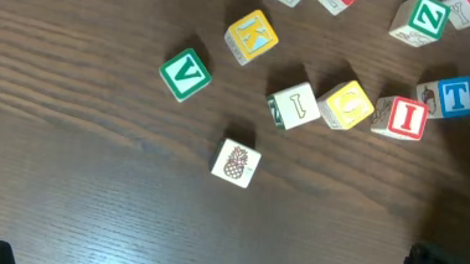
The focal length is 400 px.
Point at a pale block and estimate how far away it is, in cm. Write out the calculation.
Pixel: (235, 164)
Endpoints: (216, 154), (255, 172)
Apparent span = sqrt((255 - 216)^2 + (172 - 154)^2) = 43 px
True span: about 3.3 cm
Distance from the camera = focal length * true span / apparent span = 400 * 3.3 / 43 = 30.7 cm
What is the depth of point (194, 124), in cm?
33.8
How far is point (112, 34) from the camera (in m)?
0.334
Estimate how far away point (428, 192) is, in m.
0.353
